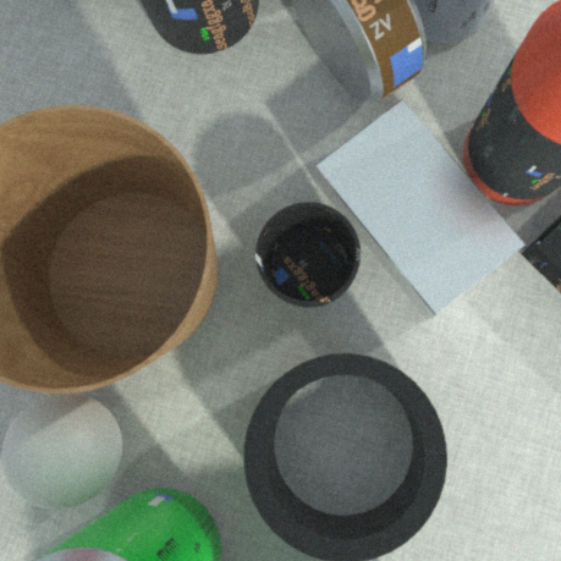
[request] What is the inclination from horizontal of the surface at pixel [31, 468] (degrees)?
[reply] 12°
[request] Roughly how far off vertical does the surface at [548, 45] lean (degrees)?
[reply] 26°
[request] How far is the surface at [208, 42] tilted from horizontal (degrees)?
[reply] 90°
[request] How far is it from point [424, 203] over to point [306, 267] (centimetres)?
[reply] 7 centimeters
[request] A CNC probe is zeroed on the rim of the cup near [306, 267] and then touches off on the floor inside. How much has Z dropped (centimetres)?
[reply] 4 centimeters
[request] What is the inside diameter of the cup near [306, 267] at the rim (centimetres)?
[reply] 5 centimeters
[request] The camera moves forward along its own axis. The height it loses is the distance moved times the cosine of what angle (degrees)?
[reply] 8°
